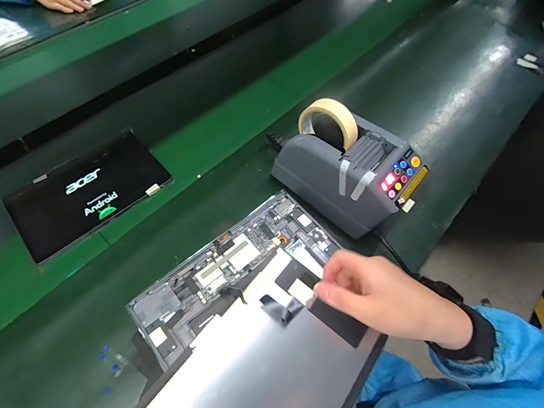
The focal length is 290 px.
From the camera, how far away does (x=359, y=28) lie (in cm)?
104.4

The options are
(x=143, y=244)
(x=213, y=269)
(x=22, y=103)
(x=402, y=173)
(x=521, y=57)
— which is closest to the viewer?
(x=213, y=269)

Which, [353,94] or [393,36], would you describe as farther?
[393,36]

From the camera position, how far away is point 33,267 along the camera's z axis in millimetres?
444

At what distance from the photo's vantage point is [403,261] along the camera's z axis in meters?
0.47

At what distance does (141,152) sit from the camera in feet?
1.83

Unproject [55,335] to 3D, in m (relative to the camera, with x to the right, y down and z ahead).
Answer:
(-0.311, 0.189, 0.400)

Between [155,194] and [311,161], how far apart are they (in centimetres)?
28.9

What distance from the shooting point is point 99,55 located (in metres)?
1.05

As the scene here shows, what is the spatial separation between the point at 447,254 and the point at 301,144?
110.3 centimetres

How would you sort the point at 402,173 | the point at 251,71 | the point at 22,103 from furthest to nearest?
the point at 251,71 > the point at 22,103 > the point at 402,173

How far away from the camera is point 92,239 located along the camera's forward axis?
1.554 feet

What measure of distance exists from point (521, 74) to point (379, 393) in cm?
82.1

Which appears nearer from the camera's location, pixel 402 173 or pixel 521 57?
pixel 402 173

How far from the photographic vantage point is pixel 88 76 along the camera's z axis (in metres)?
1.07

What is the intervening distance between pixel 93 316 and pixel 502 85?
992 millimetres

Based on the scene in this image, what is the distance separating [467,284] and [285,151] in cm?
112.2

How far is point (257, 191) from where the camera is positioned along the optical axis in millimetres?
523

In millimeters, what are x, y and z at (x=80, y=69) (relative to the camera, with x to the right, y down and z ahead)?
(-706, -493, 1046)

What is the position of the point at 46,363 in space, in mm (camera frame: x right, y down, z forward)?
(-310, 220, 383)

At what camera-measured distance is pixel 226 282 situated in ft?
1.18

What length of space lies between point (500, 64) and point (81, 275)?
1.06m

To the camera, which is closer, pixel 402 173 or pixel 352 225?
pixel 402 173
